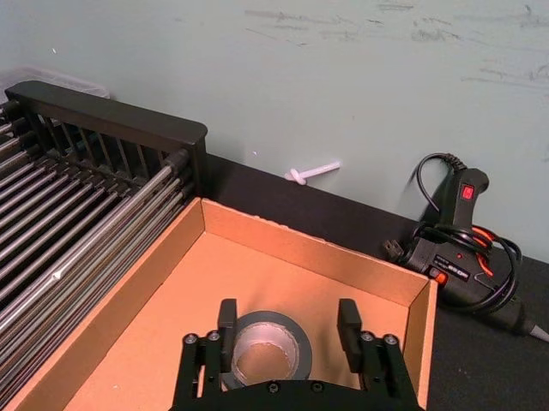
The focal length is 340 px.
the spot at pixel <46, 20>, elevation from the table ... 11 centimetres
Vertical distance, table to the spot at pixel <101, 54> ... 9 centimetres
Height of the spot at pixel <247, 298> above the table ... 0 centimetres
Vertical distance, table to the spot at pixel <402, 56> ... 15 centimetres
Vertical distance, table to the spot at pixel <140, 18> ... 14 centimetres
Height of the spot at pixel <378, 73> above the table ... 13 centimetres
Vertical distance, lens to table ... 24 centimetres
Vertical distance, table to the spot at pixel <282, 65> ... 12 centimetres
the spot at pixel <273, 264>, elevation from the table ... 0 centimetres
